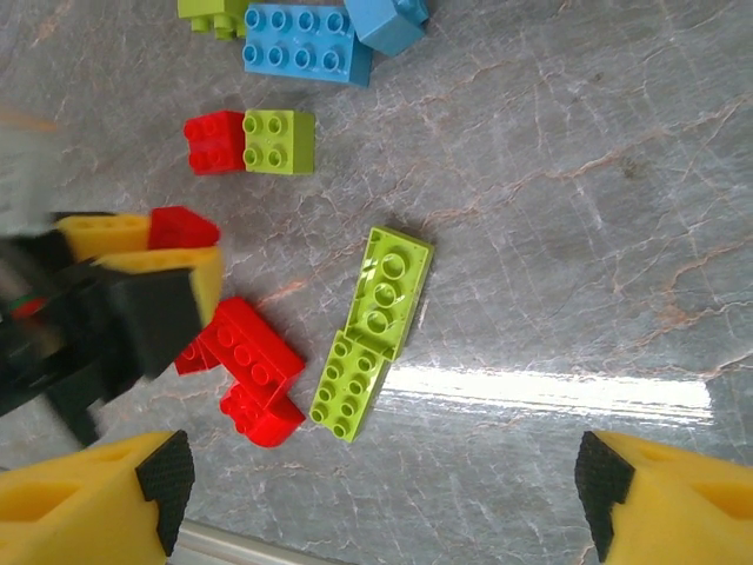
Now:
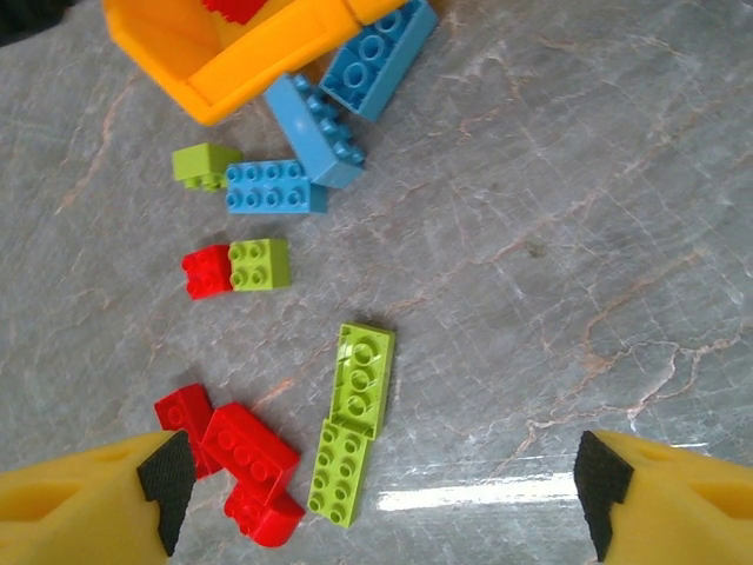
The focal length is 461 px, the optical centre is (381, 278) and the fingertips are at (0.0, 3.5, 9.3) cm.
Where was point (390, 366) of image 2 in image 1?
[422, 284]
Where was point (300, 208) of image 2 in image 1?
[337, 76]
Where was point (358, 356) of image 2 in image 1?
[386, 267]
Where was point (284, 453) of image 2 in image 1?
[288, 360]
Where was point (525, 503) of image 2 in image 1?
[550, 449]
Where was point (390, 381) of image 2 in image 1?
[420, 300]
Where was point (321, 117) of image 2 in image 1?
out of view
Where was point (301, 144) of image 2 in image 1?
out of view
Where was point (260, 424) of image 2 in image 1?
[264, 324]
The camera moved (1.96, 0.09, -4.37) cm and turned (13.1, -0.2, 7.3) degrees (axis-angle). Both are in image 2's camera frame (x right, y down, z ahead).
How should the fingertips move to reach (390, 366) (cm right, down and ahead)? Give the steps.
Match in image 1: (422, 284)
Lens distortion: small
With the camera's turn undone = (422, 284) rotated by (-13.1, 0.2, -7.3) degrees = (432, 386)
Parallax in x = 432 - 390 = 42 px
Pixels from centre = 432 - 381 = 51 px
Depth = (focal length × move right - pixels from centre × move ahead) / parallax = (461 × 1.96 - 51 × (-4.37)) / 42 = (903.56 - (-222.87)) / 42 = 1126.43 / 42 = 26.8 cm
Right of the camera = (x - centre x) × depth / focal length = (390 - 381) × 26.8 / 461 = 0.5 cm
Down from the camera = (y - centre y) × depth / focal length = (366 - 278) × 26.8 / 461 = 5.1 cm
Offset = (right, down, depth) - fingertips = (0.5, 5.1, 26.8) - (0.0, 3.5, 9.3) = (0.5, 1.6, 17.5) cm
Between the fingers? no
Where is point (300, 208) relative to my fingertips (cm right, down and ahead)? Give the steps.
Match in image 1: (337, 76)
Lens distortion: small
With the camera's turn undone = (337, 76) rotated by (-13.1, 0.2, -7.3) degrees = (324, 198)
Parallax in x = 324 - 300 = 24 px
Pixels from centre = 324 - 381 = -57 px
Depth = (focal length × move right - pixels from centre × move ahead) / parallax = (461 × 1.96 - (-57) × (-4.37)) / 24 = (903.56 - 249.09) / 24 = 654.47 / 24 = 27.3 cm
Right of the camera = (x - centre x) × depth / focal length = (300 - 381) × 27.3 / 461 = -4.8 cm
Down from the camera = (y - centre y) × depth / focal length = (208 - 278) × 27.3 / 461 = -4.1 cm
Offset = (right, down, depth) - fingertips = (-4.8, -4.1, 27.3) - (0.0, 3.5, 9.3) = (-4.8, -7.6, 18.0) cm
Between the fingers? no
